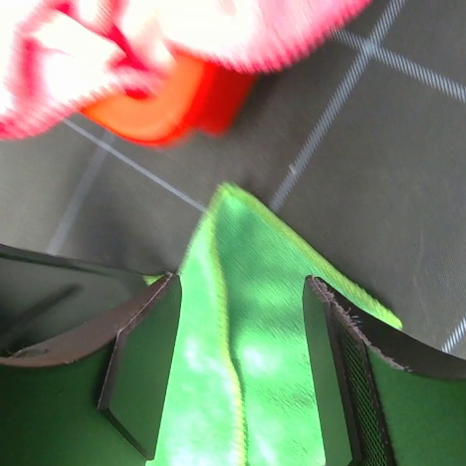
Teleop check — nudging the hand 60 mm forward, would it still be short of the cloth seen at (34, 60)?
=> no
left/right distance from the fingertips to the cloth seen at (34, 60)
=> 2.7 in to the left to line up with the cloth seen at (34, 60).
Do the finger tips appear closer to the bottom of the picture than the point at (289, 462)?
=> No.
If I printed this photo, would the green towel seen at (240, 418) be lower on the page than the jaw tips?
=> Yes.
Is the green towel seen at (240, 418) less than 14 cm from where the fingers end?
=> yes
